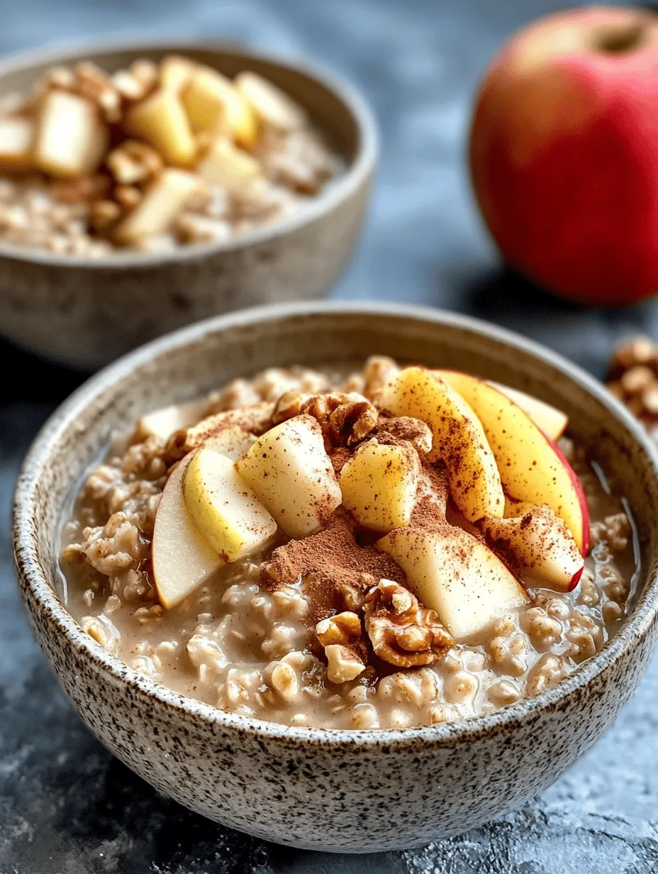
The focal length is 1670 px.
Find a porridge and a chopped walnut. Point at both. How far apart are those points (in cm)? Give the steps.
Porridge: at (349, 549), depth: about 37.0 cm
Chopped walnut: at (331, 414), depth: about 38.4 cm
Difference across the image: about 3.0 cm
Depth difference = 38.4 - 37.0 = 1.4 cm
Straight-line distance = sqrt(difference across the image^2 + depth difference^2) = sqrt(3.0^2 + 1.4^2) = 3.3 cm
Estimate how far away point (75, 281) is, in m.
0.488
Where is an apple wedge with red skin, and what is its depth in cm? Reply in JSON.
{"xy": [525, 455], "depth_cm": 38.3}
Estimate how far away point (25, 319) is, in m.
0.506
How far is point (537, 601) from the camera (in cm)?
36.7
